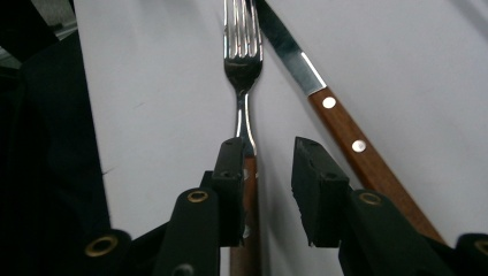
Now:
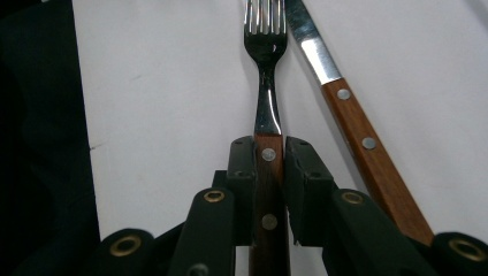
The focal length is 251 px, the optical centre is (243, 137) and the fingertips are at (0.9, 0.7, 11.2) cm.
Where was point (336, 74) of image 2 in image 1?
[320, 85]
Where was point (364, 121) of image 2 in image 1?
[352, 126]
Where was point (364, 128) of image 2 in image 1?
[353, 132]
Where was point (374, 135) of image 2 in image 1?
[364, 138]
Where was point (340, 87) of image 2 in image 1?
[325, 97]
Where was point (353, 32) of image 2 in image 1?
[335, 42]
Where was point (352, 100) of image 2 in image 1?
[338, 107]
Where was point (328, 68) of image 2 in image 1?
[312, 79]
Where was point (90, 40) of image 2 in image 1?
[97, 75]
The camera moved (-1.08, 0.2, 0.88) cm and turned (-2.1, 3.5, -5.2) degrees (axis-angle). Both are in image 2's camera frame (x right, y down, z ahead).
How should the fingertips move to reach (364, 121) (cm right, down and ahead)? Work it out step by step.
Same point in image 1: (352, 126)
Lens distortion: small
Corrected for the turn = (352, 126) rotated by (2.1, -3.5, 5.2) degrees = (335, 126)
Shift in x = 335 - 364 = -29 px
Pixels from centre = 335 - 243 = 92 px
Depth = (focal length * move right - pixels from centre * move ahead) / shift = (251 * (-1.08) - 92 * 0.88) / (-29) = (-271.08 - 80.96) / (-29) = -352.04 / (-29) = 12.1 cm
Right of the camera = (x - centre x) * depth / focal length = (364 - 243) * 12.1 / 251 = 5.8 cm
Down from the camera = (y - centre y) * depth / focal length = (121 - 137) * 12.1 / 251 = -0.8 cm
Offset = (right, down, depth) - fingertips = (5.8, -0.8, 12.1) - (0.9, 0.7, 11.2) = (4.9, -1.5, 0.9) cm
Would the fingertips close on that exact spot? maybe
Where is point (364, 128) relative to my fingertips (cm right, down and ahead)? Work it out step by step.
Same point in image 1: (353, 132)
Lens distortion: small
Corrected for the turn = (353, 132) rotated by (2.1, -3.5, 5.2) degrees = (336, 132)
Shift in x = 336 - 364 = -28 px
Pixels from centre = 336 - 243 = 93 px
Depth = (focal length * move right - pixels from centre * move ahead) / shift = (251 * (-1.08) - 93 * 0.88) / (-28) = (-271.08 - 81.84) / (-28) = -352.92 / (-28) = 12.6 cm
Right of the camera = (x - centre x) * depth / focal length = (364 - 243) * 12.6 / 251 = 6.1 cm
Down from the camera = (y - centre y) * depth / focal length = (128 - 137) * 12.6 / 251 = -0.5 cm
Offset = (right, down, depth) - fingertips = (6.1, -0.5, 12.6) - (0.9, 0.7, 11.2) = (5.2, -1.2, 1.4) cm
Would the fingertips close on that exact spot? no
